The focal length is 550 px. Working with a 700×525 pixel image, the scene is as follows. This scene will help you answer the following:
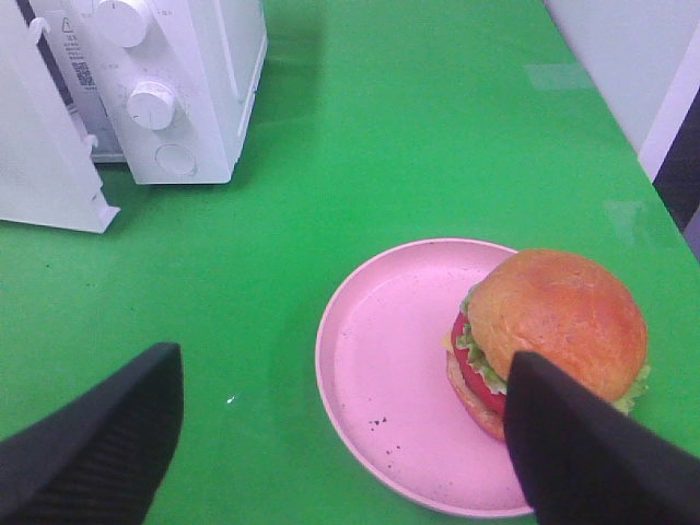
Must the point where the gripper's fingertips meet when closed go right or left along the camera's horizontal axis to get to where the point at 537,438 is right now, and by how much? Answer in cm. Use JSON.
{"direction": "right", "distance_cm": 3.5}

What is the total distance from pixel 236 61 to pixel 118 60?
0.458 feet

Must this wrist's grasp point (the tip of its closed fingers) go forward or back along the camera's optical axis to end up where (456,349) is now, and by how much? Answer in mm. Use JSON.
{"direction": "forward", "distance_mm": 230}

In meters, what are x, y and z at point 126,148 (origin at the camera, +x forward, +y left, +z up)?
(0.491, 0.200, 0.084)

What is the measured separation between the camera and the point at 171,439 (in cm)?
9.3

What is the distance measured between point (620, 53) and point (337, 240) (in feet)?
1.27

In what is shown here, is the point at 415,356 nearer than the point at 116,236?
Yes

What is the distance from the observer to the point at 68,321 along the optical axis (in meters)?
0.45

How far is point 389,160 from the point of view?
56.1cm

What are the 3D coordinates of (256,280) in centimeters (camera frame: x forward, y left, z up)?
(46.3, 8.0, -3.3)

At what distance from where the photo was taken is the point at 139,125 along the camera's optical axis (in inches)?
17.91

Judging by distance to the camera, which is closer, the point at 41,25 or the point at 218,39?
the point at 41,25

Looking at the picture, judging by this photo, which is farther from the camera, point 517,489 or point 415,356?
point 415,356

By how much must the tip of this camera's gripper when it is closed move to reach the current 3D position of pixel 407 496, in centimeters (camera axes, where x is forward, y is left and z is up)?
(19.9, -3.3, -11.6)

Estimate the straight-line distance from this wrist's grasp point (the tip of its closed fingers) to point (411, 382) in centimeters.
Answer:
28.1

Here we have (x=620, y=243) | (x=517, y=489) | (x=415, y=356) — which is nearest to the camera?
(x=517, y=489)

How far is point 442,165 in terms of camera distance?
0.55 meters

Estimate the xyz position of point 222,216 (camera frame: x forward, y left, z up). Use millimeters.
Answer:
(519, 122, 25)

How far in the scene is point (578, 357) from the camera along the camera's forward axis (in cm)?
30.9

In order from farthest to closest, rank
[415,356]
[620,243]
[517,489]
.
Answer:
[620,243] → [415,356] → [517,489]

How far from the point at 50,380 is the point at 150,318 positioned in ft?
0.26

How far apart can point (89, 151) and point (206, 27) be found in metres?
0.15

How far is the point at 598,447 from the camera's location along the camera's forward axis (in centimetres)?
8.3

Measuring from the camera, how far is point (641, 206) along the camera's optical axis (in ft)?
1.66

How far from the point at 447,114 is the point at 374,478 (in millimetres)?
403

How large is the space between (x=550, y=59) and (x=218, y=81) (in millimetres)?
420

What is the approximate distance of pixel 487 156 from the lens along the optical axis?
559mm
